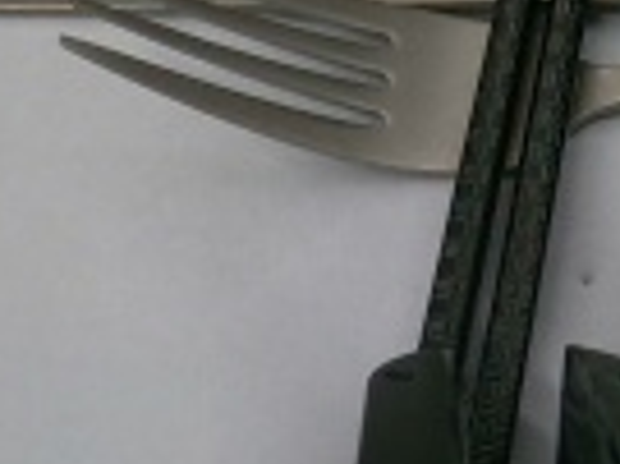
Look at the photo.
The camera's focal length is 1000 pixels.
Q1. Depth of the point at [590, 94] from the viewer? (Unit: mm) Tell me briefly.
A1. Depth: 122 millimeters.

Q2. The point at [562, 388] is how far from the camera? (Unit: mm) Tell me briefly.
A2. Somewhere near 91 millimeters.

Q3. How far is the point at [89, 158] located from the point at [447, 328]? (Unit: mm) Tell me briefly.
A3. My estimate is 64 millimeters.

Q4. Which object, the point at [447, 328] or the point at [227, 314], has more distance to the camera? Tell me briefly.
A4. The point at [227, 314], I'd say.

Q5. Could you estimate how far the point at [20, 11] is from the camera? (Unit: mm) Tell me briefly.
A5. Its depth is about 154 millimeters.

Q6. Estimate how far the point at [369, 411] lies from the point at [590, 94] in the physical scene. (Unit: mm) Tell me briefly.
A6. Roughly 58 millimeters in a straight line.

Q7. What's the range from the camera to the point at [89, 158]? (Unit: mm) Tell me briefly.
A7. About 142 millimeters from the camera.

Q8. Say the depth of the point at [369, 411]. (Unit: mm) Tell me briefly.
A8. Roughly 84 millimeters from the viewpoint.

